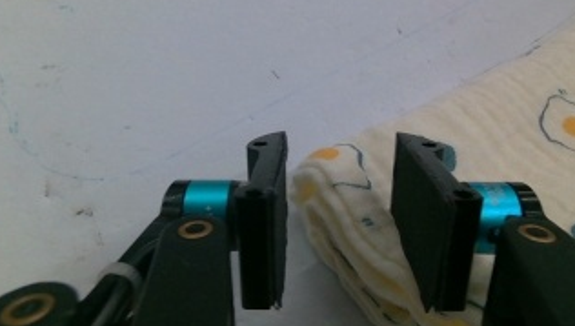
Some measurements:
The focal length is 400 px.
Q1. What's the depth to the spot at [321, 75]? (in meters)
A1. ~0.163 metres.

Q2. Range to the spot at [504, 246]? (in meters)
A2. ~0.066 metres.

Q3. Can you tell how far the spot at [28, 97] is from the camera? (in meters)
A3. ~0.146 metres.

Q4. Which is closer: the spot at [230, 10], the spot at [275, 197]?
A4. The spot at [275, 197].

Q5. Identify the one closer to the camera: the spot at [403, 163] or the spot at [246, 315].
A5. The spot at [403, 163].

Q6. Not the pixel distance, the real one: how far is the spot at [230, 10] from the spot at [246, 315]? (in meters)
A6. ~0.132 metres.

